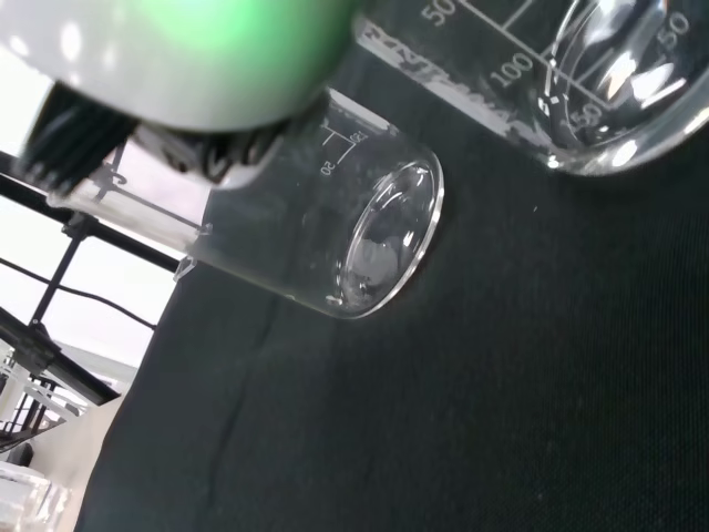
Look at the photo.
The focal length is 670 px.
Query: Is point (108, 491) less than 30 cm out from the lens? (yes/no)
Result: No
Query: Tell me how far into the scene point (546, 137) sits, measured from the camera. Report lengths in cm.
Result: The depth is 14.6 cm.
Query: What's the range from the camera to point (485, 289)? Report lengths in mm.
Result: Maybe 160 mm.
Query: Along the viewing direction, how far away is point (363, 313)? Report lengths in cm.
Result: 20.7 cm.
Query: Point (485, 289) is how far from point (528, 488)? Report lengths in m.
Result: Straight line: 0.051 m.
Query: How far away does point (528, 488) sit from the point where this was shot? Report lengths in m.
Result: It's about 0.123 m away.
